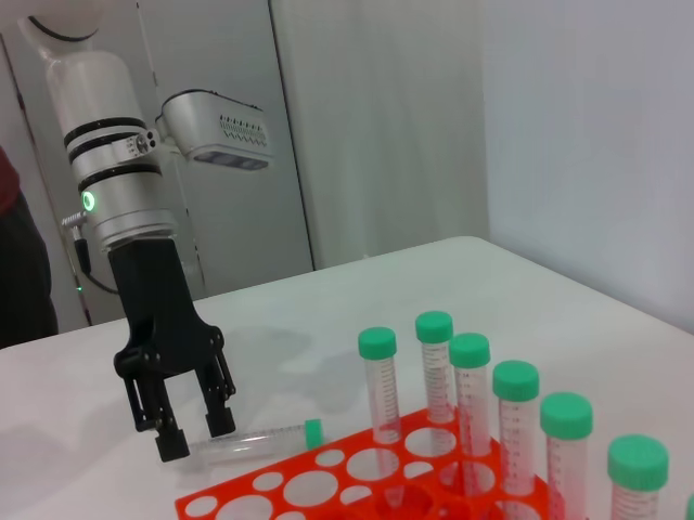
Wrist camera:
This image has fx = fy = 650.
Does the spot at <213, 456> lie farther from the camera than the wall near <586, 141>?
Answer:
No.
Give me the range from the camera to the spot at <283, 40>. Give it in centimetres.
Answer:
About 183.9 centimetres.
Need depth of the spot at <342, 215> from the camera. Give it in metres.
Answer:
About 1.797 metres.
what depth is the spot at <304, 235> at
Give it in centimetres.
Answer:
About 212.2 centimetres.
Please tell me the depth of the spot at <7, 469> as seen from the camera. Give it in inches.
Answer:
About 19.9 inches.
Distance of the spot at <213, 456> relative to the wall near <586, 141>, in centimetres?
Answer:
About 45.0 centimetres.
